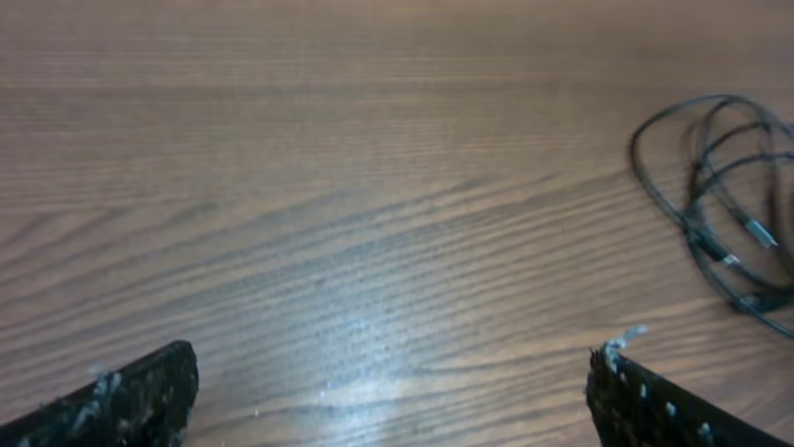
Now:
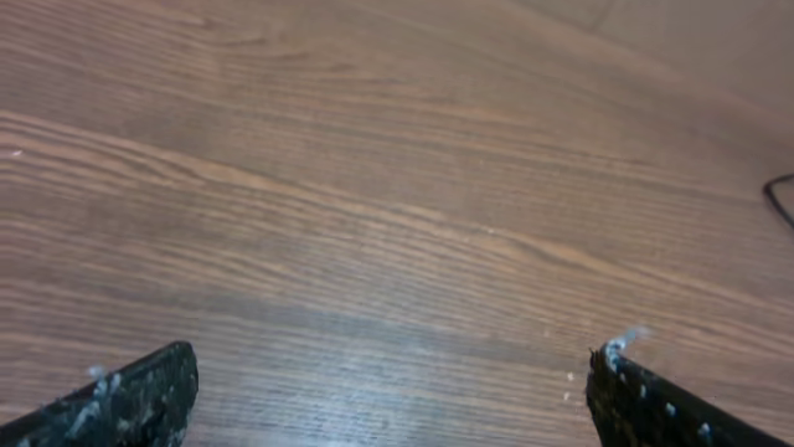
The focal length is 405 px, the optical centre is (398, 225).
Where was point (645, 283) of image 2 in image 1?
[462, 385]
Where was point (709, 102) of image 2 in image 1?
[578, 23]
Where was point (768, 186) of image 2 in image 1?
[634, 141]
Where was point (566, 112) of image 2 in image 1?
[375, 142]
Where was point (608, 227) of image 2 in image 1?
[421, 318]
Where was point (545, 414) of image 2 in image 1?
out of view
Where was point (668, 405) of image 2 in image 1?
on the gripper
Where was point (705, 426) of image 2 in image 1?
on the gripper
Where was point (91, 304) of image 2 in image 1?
out of view
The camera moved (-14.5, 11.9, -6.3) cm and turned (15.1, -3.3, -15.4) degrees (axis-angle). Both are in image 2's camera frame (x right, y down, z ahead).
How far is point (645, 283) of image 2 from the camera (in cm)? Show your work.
Match in image 1: (462, 385)
Lens distortion: small
With the camera's turn undone = (462, 385) rotated by (-15.1, 3.3, 15.4) degrees = (430, 545)
Shift in y = 545 - 283 = 262 px
Pixels from centre = 545 - 225 = 320 px
Depth = (focal length * move down - pixels from centre * move ahead) / shift = (405 * 11.9 - 320 * (-6.3)) / 262 = (4819.5 - (-2016)) / 262 = 6835.5 / 262 = 26.1 cm
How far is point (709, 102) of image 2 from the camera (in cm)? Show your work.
Match in image 1: (578, 23)
Lens distortion: small
With the camera's turn undone = (578, 23) rotated by (-15.1, 3.3, 15.4) degrees = (624, 192)
Shift in y = 192 - 102 = 90 px
Pixels from centre = 192 - 225 = -33 px
Depth = (focal length * move down - pixels from centre * move ahead) / shift = (405 * 11.9 - (-33) * (-6.3)) / 90 = (4819.5 - 207.9) / 90 = 4611.6 / 90 = 51.2 cm
